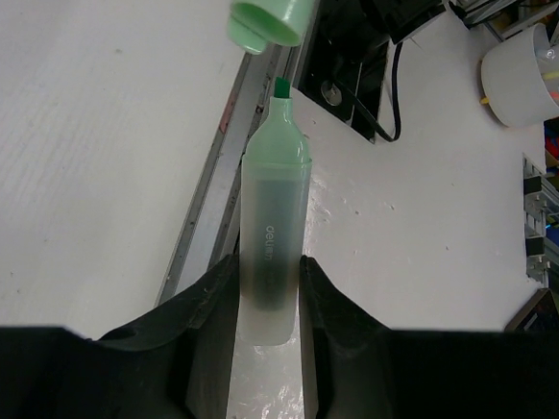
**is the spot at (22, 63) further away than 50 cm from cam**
No.

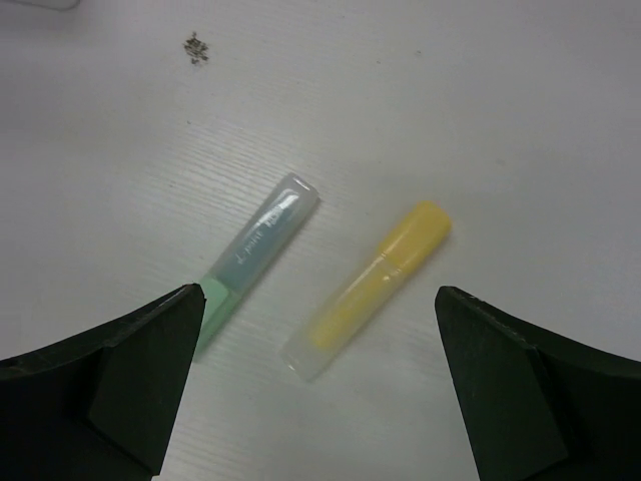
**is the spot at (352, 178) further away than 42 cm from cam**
No.

